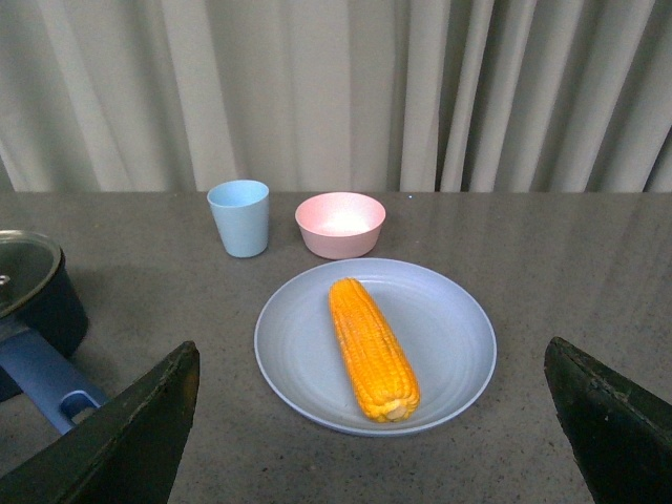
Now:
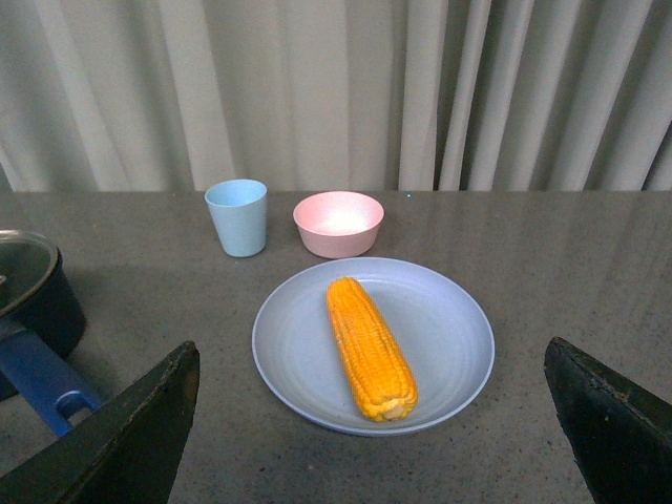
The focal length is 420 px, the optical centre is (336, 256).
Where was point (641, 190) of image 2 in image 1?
[642, 192]
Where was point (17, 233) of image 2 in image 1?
[20, 233]
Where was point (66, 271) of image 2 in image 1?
[69, 271]
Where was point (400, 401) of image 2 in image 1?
[402, 402]
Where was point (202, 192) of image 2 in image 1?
[204, 193]
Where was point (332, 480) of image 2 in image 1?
[334, 480]
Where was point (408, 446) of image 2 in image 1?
[411, 447]
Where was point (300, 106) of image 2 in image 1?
[302, 107]
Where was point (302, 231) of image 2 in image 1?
[304, 232]
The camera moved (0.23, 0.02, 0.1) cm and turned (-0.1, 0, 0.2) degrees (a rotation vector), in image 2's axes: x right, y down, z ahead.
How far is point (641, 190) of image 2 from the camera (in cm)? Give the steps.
Match in image 1: (642, 192)
Lens distortion: small
Without the rotation = (642, 192) rotated by (0.1, 0, -0.2) degrees = (642, 190)
Parallax in x = 642 - 641 = 1 px, too small to triangulate
Depth ≈ 72.8 cm
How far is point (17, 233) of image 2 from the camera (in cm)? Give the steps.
Match in image 1: (20, 233)
Lens distortion: small
Without the rotation = (20, 233) rotated by (0.1, 0, -0.2) degrees = (20, 233)
Parallax in x = 20 - 17 = 3 px, too small to triangulate
Depth ≈ 44.7 cm
